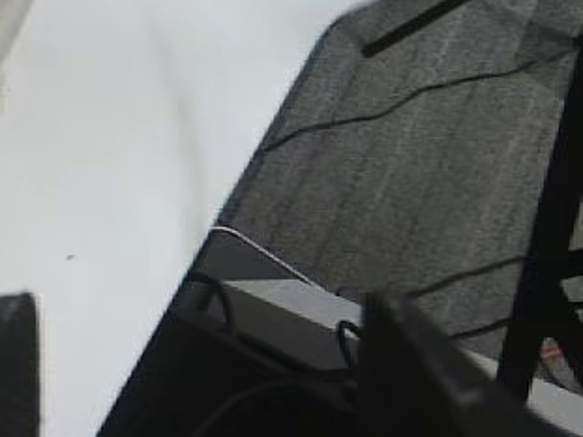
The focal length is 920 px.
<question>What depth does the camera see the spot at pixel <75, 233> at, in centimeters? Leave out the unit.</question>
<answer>28.9</answer>
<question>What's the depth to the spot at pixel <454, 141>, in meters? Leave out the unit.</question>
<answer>1.272</answer>
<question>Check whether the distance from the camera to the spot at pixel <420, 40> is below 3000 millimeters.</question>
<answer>Yes.</answer>
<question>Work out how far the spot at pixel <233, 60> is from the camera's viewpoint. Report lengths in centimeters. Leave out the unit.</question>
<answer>32.2</answer>
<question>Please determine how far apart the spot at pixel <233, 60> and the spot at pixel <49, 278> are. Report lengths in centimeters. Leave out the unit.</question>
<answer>10.0</answer>
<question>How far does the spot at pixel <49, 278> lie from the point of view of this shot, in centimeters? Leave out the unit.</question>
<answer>28.5</answer>
